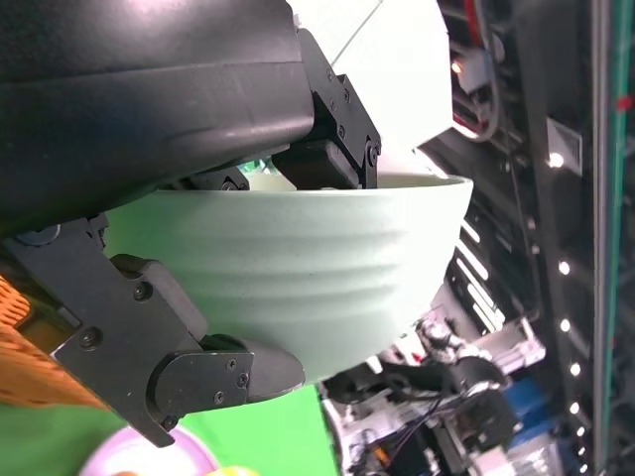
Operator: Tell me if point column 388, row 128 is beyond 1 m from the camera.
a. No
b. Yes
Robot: b
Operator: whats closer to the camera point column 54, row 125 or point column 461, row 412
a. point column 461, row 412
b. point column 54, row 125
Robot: b
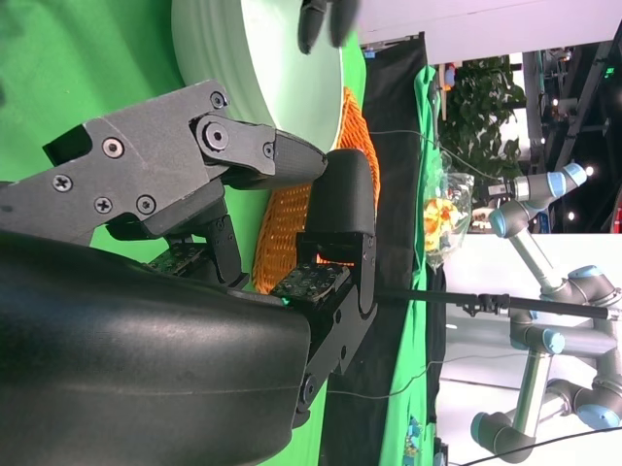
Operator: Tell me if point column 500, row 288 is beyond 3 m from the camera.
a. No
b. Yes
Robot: a
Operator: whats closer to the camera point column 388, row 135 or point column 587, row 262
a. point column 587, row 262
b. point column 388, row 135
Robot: b
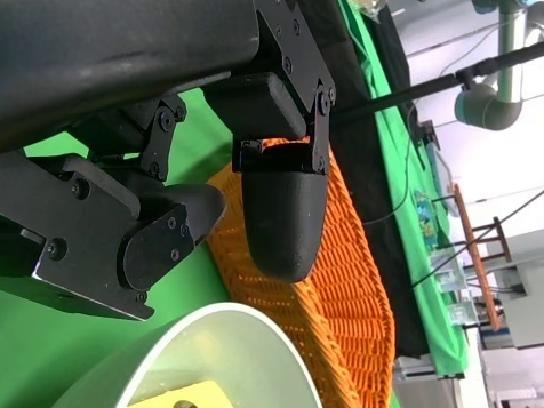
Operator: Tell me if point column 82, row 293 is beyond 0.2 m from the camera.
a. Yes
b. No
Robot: b
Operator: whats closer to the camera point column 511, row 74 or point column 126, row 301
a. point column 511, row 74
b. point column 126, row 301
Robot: b
